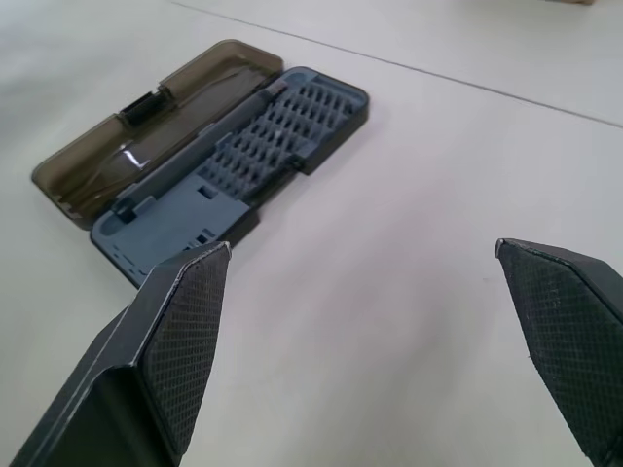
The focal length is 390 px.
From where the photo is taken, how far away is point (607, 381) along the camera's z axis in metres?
0.063

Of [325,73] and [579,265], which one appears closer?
[579,265]

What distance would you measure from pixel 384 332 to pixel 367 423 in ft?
0.125

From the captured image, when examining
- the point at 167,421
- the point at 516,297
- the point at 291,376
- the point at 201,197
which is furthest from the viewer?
the point at 201,197

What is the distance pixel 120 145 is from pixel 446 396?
27.5 cm

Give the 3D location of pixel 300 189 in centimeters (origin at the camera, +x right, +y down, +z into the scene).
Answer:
(-0.4, -2.7, 24.1)

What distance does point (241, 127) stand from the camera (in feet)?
0.873

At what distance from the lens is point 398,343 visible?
16.4 centimetres

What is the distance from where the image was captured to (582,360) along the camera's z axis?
6.9 cm

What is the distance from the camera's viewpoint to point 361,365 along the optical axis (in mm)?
163

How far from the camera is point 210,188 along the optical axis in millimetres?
240

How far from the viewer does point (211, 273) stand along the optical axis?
0.089 metres

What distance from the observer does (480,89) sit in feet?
0.858

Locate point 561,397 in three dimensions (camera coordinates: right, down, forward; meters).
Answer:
(0.051, 0.033, 0.076)

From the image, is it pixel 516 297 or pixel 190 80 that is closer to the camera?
pixel 516 297

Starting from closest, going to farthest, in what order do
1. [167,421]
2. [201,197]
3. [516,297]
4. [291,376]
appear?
[167,421] < [516,297] < [291,376] < [201,197]

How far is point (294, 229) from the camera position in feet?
0.736

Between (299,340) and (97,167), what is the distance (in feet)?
0.669

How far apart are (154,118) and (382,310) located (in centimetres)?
23.9

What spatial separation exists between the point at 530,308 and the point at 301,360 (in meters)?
0.107

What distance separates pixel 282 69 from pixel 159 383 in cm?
29.1

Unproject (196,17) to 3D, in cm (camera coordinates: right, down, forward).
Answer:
(-11.4, -22.4, 39.4)

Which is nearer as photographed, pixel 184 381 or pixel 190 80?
pixel 184 381
